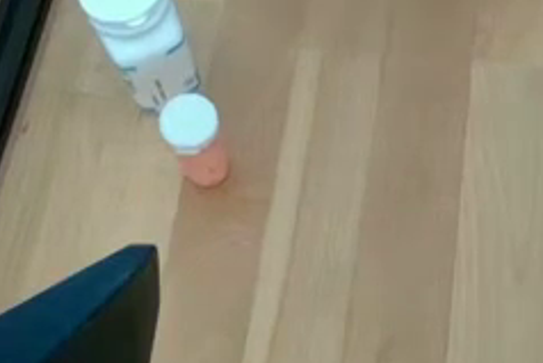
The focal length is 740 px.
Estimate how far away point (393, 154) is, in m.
0.384
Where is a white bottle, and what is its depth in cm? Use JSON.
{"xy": [128, 3], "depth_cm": 32.7}
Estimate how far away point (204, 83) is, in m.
0.404
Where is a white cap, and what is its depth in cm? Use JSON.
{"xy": [188, 115], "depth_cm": 32.9}
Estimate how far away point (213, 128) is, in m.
0.327
